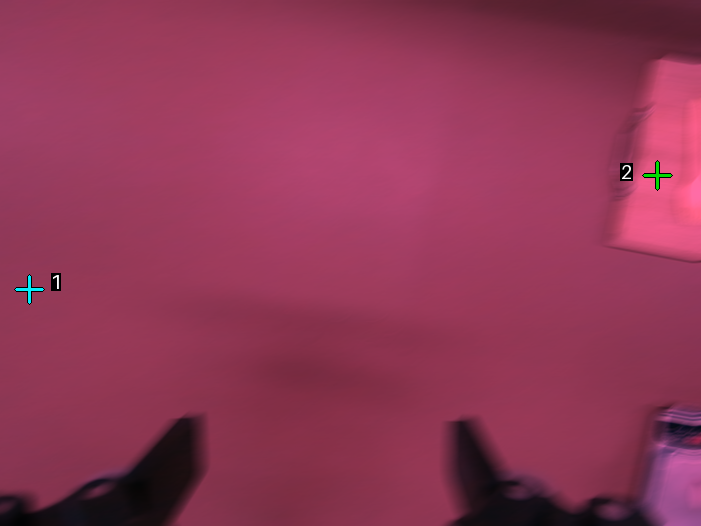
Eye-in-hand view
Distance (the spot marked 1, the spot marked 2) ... 84.8 cm
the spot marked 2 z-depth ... 55.4 cm
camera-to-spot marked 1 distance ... 56.3 cm
